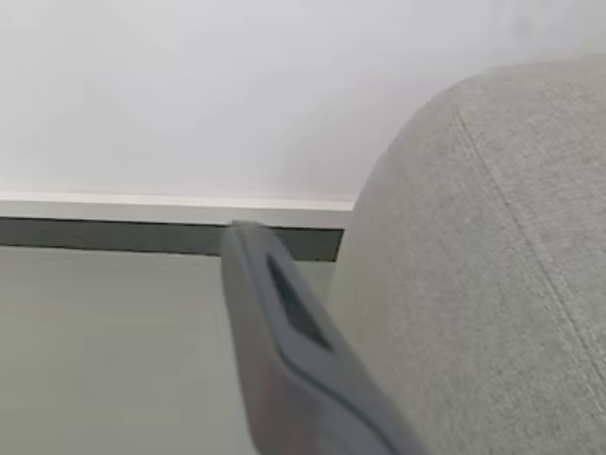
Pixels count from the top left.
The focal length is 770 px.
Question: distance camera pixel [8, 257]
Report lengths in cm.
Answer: 77.2 centimetres, roughly.

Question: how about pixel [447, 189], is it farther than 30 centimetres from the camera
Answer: yes

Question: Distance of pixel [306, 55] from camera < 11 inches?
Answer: no

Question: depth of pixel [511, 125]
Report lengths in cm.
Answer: The depth is 40.9 centimetres.

